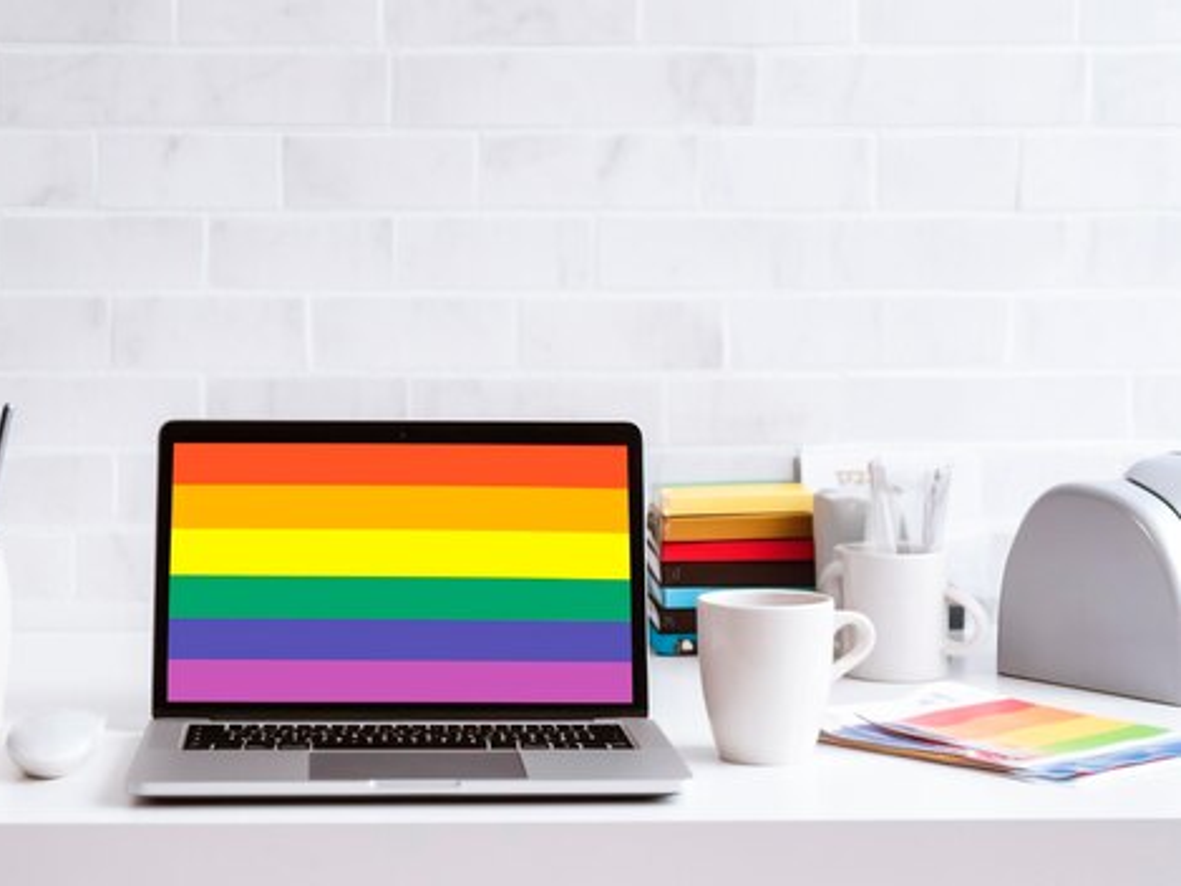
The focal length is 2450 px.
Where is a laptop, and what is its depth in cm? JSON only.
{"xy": [399, 612], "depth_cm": 153.9}
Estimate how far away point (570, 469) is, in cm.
156.9
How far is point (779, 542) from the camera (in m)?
1.763
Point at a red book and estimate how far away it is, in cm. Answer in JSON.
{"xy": [736, 549], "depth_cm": 175.7}
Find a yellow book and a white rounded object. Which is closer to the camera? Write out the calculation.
Yellow book: at (736, 499), depth ≈ 175.5 cm
White rounded object: at (54, 741), depth ≈ 139.4 cm
Compare the depths: 139.4 < 175.5
Closer to the camera: white rounded object
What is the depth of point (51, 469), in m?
1.843
